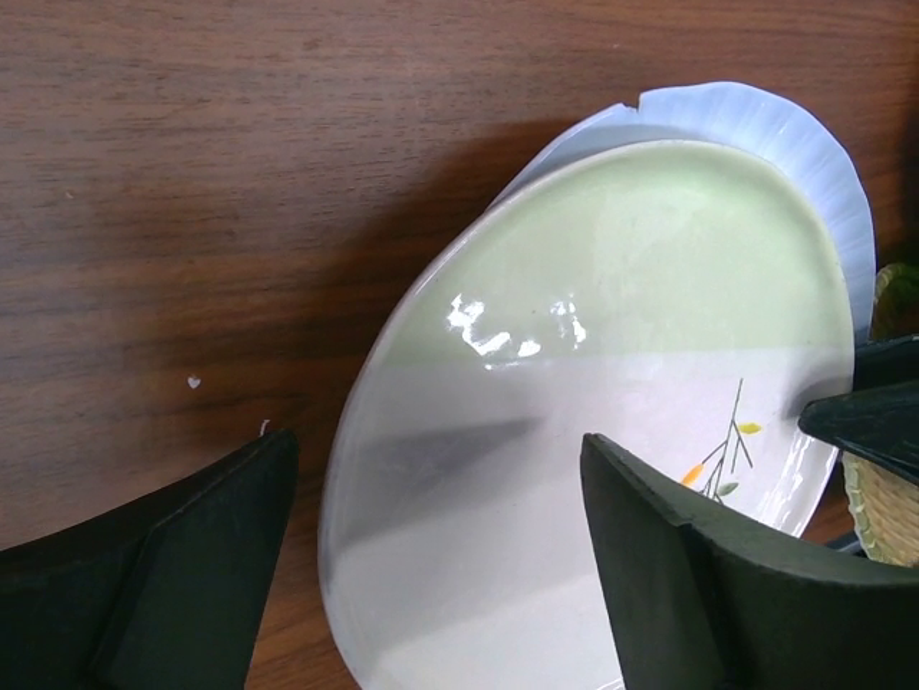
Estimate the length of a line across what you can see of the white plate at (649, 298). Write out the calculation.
True span: about 20.2 cm
Opposite edges: (335, 637), (820, 221)
Apparent span = sqrt((820 - 335)^2 + (637 - 221)^2) = 639 px
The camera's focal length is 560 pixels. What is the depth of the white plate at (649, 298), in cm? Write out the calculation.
Distance = focal length * true span / apparent span = 560 * 20.2 / 639 = 17.7 cm
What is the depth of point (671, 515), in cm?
8.9
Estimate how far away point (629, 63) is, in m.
0.21
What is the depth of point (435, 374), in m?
0.14
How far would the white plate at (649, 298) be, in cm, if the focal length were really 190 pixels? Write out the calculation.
Distance = focal length * true span / apparent span = 190 * 20.2 / 639 = 6.0 cm
